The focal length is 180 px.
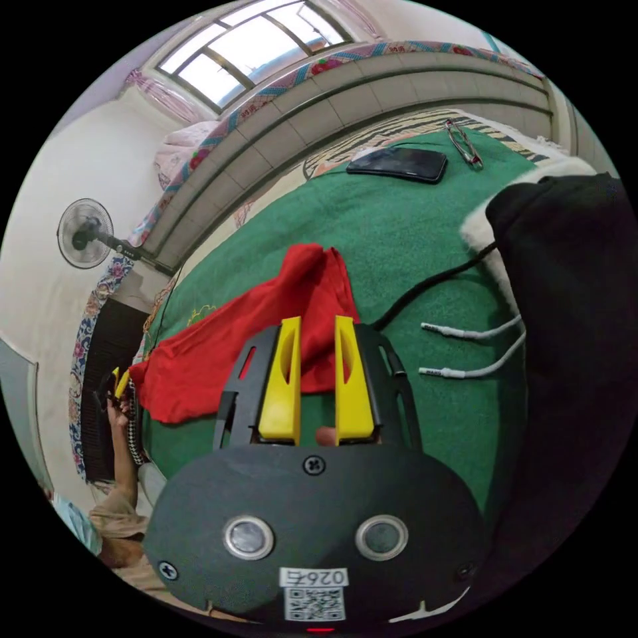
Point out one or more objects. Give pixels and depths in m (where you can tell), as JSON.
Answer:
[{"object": "black garment", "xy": [571, 319]}, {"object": "phone", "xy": [399, 163], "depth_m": 0.257}, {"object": "blanket", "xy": [399, 239], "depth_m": 0.229}]

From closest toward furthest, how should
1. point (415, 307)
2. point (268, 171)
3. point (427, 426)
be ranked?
point (427, 426)
point (415, 307)
point (268, 171)

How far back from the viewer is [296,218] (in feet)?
1.211

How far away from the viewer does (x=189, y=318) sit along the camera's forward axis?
554 mm

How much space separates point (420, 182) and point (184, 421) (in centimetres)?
75.5

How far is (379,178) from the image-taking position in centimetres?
28.4

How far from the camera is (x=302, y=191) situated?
39.5 centimetres

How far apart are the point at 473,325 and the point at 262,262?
0.396 meters

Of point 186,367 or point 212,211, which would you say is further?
point 212,211

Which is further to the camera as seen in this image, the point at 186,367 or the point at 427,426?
the point at 186,367

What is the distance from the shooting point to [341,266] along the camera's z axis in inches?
10.02

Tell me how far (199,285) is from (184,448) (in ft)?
1.710

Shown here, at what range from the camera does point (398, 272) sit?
0.218 m

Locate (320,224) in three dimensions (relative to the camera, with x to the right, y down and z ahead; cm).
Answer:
(0.0, -18.6, 32.5)

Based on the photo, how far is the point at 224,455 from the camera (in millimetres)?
45

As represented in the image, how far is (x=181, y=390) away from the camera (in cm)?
42.2

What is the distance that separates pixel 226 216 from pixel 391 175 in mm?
1292

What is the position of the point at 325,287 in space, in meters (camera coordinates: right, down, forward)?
(0.008, -0.049, 0.251)
